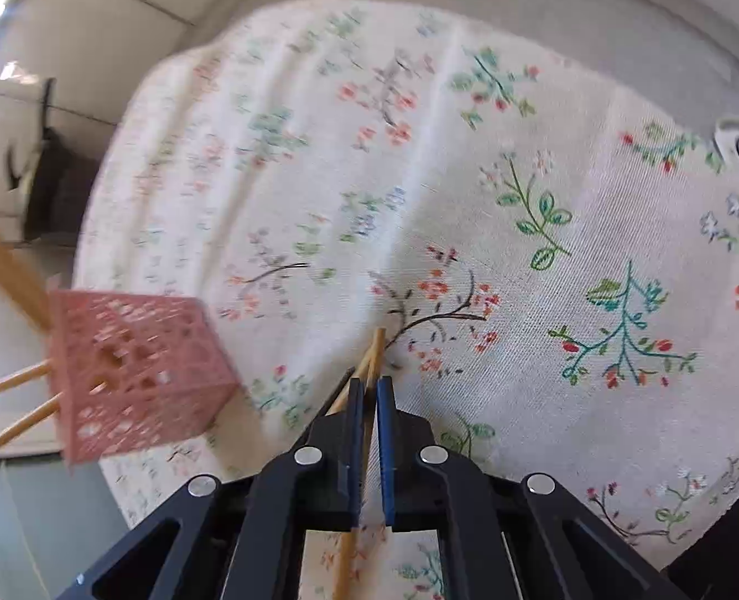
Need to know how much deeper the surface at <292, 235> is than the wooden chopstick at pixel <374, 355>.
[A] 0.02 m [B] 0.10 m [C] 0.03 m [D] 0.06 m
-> C
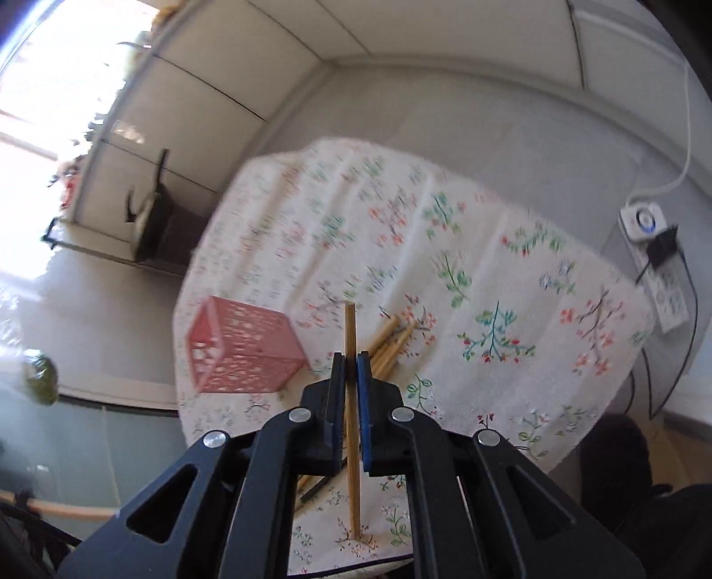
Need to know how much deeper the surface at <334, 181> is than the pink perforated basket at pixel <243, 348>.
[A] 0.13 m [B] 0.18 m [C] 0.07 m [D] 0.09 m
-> D
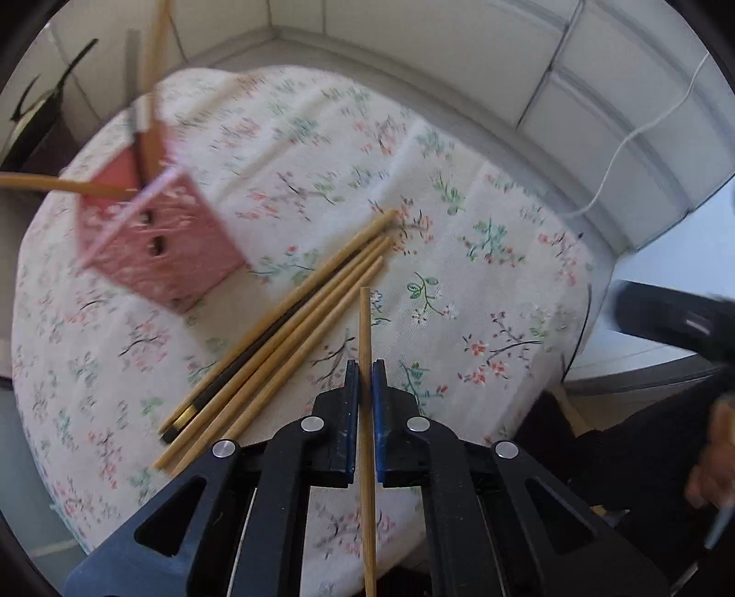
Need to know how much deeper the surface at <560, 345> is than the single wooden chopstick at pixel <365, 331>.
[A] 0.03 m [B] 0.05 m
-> B
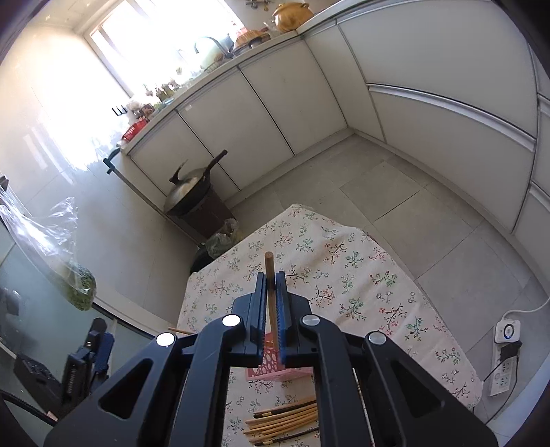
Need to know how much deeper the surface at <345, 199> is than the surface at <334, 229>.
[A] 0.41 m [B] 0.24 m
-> A
